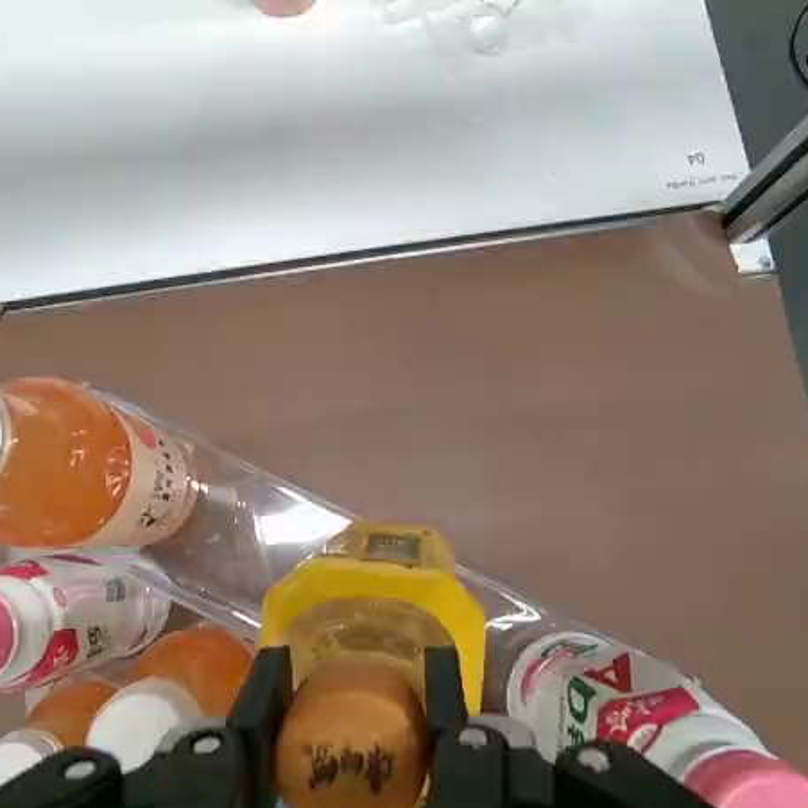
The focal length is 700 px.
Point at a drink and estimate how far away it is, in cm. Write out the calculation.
Location: (49, 617)
Endpoints: (6, 567), (45, 681)
Apparent size = √((45 - 6)² + (681 - 567)²) = 120 px
True size ≈ 5.5 cm
Distance = focal length × true size / apparent size = 700 × 5.5 / 120 = 32.1 cm
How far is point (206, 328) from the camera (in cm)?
58.9
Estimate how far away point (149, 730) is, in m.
0.259
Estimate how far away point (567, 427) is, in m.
0.585
